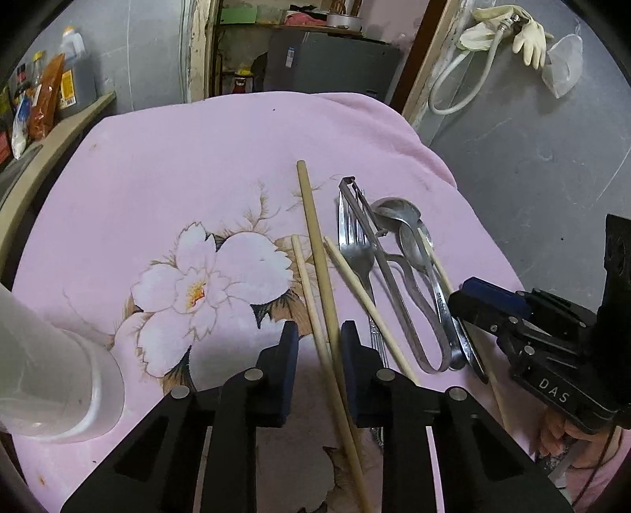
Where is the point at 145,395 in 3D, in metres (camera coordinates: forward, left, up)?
(0.087, 0.088, -0.066)

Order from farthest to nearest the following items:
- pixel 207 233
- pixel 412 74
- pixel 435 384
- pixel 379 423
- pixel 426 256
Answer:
pixel 412 74 > pixel 426 256 > pixel 207 233 > pixel 435 384 > pixel 379 423

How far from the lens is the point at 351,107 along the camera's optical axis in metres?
0.279

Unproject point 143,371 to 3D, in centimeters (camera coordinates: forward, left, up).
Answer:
(9.4, 9.1, -5.5)

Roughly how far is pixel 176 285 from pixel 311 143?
0.621 ft

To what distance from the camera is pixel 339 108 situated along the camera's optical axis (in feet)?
0.882

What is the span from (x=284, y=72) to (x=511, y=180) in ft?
3.337

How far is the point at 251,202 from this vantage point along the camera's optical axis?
6.64 inches

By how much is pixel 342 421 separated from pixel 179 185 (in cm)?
19.9

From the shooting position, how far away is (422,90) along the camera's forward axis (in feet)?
1.986

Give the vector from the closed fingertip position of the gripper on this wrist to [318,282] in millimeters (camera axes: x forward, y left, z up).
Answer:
(17, -2, 25)

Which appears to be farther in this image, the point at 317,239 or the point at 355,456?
the point at 317,239

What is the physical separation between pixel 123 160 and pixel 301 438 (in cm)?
27.5

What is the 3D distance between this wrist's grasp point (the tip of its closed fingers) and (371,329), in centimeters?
3.4

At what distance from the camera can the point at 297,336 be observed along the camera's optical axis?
10.9cm

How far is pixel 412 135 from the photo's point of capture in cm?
28.2

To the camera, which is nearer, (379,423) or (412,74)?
(379,423)

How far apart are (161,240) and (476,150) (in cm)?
88.4

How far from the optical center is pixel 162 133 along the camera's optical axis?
19.7 cm

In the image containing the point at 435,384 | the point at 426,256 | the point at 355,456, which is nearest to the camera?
the point at 355,456

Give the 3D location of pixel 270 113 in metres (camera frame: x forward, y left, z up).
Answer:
(0.249, 0.056, 0.187)

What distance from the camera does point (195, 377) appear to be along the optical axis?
3.93 inches

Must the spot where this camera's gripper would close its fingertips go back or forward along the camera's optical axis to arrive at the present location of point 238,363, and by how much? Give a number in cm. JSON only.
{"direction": "back", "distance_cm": 2.1}

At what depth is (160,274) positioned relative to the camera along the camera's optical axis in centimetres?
12.5

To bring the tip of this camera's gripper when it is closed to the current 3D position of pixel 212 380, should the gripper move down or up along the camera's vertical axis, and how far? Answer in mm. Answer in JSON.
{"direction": "down", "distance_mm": 21}

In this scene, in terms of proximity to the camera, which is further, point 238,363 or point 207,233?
point 207,233

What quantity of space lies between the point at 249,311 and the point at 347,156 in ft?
0.605
